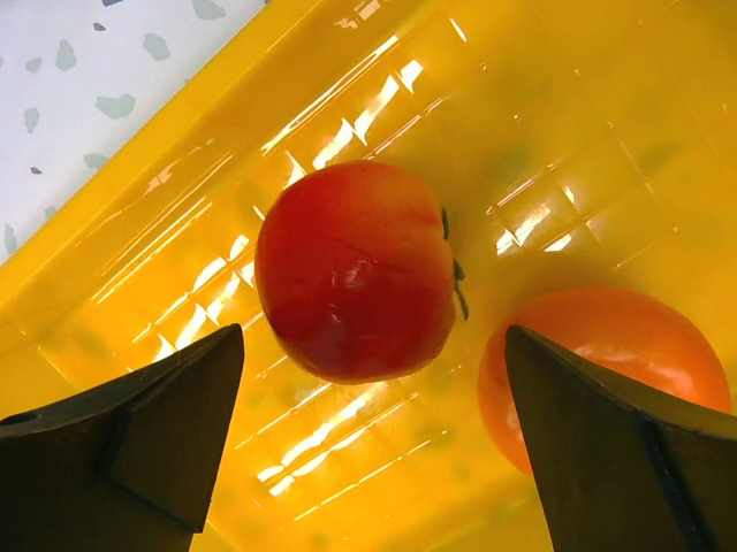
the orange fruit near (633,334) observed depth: 15 centimetres
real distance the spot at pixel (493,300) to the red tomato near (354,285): 10 centimetres
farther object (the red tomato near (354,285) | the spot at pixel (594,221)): The spot at pixel (594,221)
